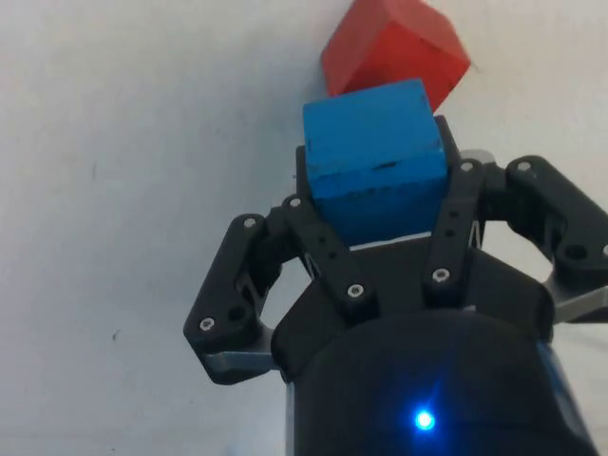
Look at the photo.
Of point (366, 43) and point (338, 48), point (338, 48) is lower.
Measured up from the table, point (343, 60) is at 3.1 centimeters.
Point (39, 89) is 0.0 centimeters above the table.
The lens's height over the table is 28.6 centimeters.
